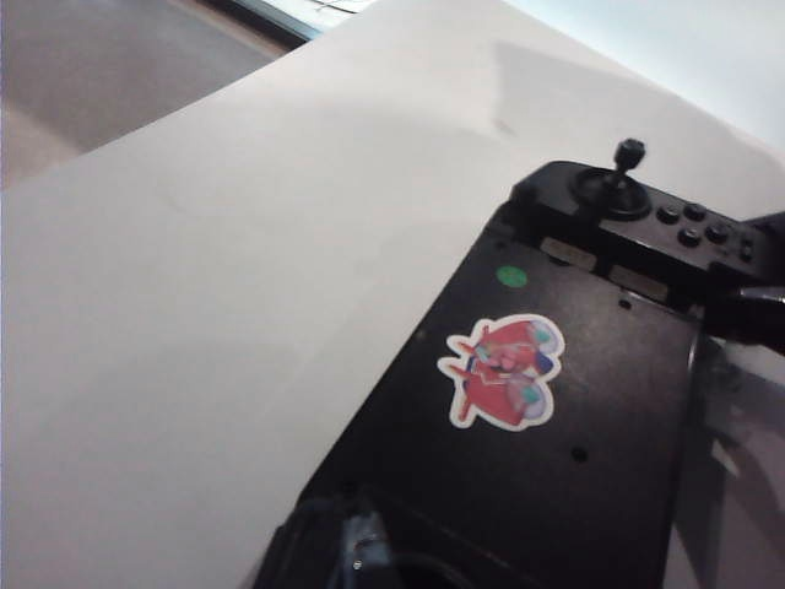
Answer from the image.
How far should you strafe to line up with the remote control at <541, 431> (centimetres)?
Roughly 4.6 centimetres right.

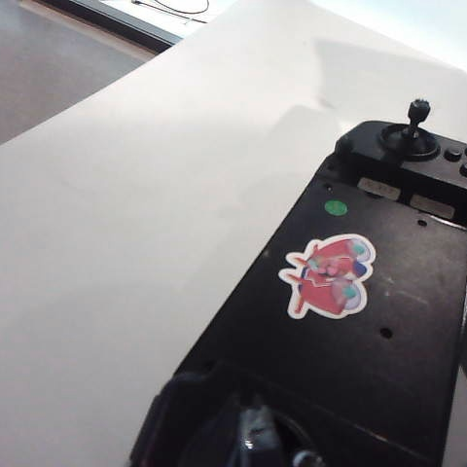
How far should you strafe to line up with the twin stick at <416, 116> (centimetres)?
Roughly 6.9 centimetres right.

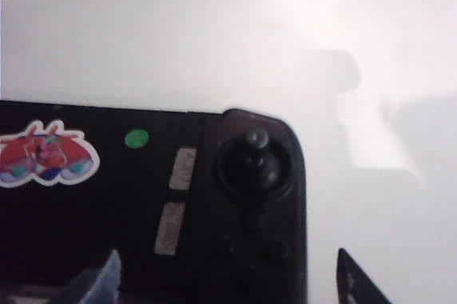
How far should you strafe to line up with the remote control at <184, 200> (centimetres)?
Roughly 2.2 centimetres left.

